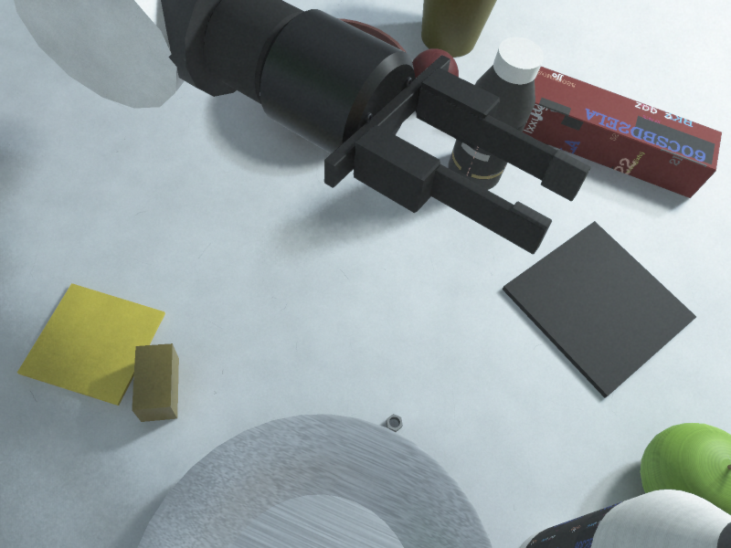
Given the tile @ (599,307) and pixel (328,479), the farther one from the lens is the tile @ (599,307).
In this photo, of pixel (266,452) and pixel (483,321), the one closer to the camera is pixel (266,452).
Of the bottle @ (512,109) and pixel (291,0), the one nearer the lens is the bottle @ (512,109).
